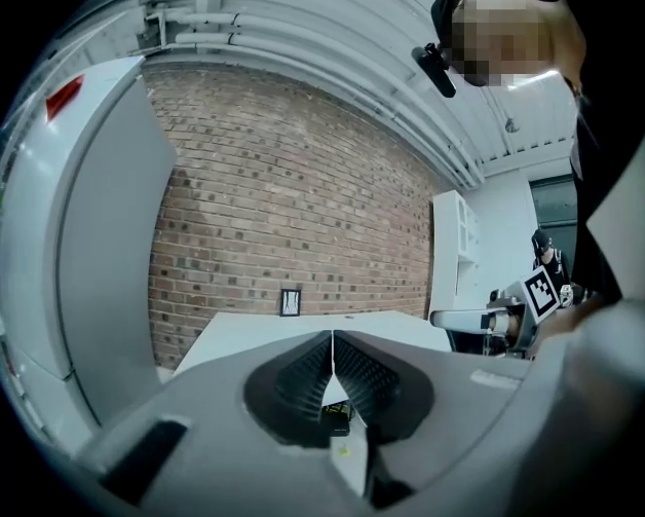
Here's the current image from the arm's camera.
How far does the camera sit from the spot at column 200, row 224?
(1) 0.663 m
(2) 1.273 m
(1) 0.663 m
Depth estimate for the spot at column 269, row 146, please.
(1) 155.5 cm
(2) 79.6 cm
(2) 79.6 cm
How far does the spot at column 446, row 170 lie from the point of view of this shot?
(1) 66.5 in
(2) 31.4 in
(1) 66.5 in
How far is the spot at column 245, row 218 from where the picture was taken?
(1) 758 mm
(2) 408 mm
(1) 758 mm
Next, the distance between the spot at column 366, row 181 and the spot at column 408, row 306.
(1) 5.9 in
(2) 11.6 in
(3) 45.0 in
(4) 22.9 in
(3) 45.0 in
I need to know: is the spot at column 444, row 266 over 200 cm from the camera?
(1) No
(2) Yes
(1) No
